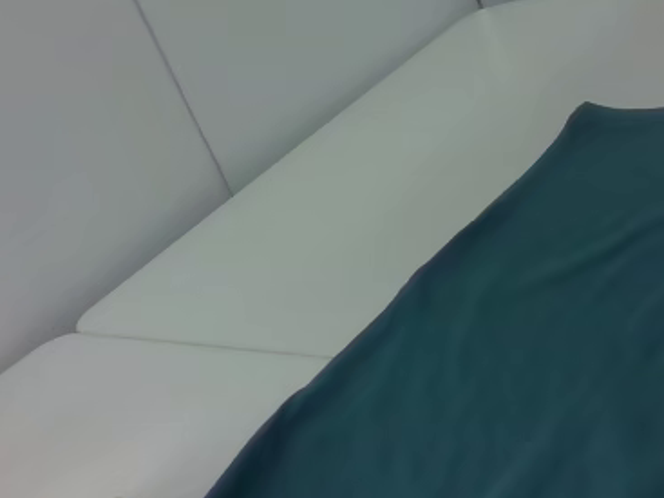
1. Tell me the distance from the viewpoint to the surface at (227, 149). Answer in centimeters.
approx. 100.4 cm
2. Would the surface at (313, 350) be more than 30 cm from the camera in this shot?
yes
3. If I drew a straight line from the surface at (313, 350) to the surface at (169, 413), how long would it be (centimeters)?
approx. 9.5 cm
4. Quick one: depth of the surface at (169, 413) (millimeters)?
approx. 659 mm
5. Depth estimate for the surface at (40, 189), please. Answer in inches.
approx. 34.7 in
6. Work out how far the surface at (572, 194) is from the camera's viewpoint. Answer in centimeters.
approx. 66.9 cm
